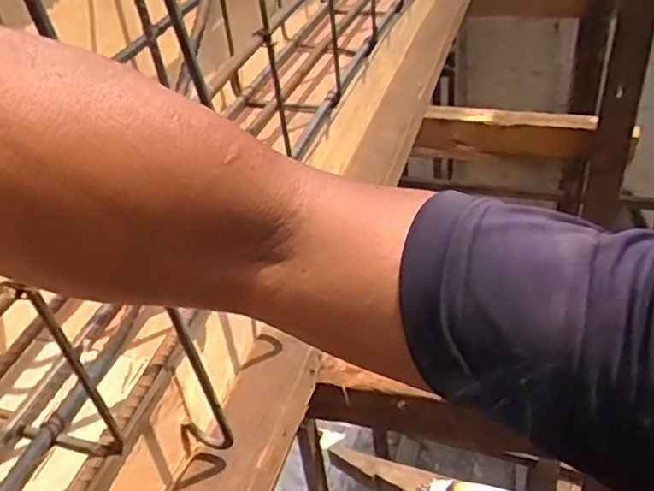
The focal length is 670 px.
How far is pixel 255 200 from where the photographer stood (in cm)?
24.9

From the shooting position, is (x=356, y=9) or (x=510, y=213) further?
(x=356, y=9)

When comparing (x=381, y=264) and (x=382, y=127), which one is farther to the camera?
(x=382, y=127)

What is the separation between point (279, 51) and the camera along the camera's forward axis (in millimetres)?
1034

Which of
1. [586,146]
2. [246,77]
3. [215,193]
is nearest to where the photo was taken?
[215,193]

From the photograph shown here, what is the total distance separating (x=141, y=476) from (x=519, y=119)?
0.891m

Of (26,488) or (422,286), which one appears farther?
(26,488)

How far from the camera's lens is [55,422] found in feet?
1.577

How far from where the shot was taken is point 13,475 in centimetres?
44.9

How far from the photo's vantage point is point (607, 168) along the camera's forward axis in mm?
1109

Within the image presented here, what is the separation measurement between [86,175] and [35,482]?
1.114ft

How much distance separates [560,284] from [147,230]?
0.479 feet

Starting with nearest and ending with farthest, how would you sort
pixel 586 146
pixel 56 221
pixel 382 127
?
pixel 56 221 → pixel 382 127 → pixel 586 146

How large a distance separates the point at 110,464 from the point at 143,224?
11.33 inches

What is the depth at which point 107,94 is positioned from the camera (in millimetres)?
216

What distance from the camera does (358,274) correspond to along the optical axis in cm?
24.9

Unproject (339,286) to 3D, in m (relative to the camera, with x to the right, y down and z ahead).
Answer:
(0.005, 0.015, 0.252)

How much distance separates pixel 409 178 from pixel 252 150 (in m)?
2.586

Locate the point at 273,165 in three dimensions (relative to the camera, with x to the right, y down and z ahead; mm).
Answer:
(-20, -31, 257)

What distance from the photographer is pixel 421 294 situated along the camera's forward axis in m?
0.241

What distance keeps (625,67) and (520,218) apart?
851mm

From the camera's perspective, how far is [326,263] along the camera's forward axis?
25.2 centimetres

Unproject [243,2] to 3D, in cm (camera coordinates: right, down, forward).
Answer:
(-11.2, -32.3, 88.8)
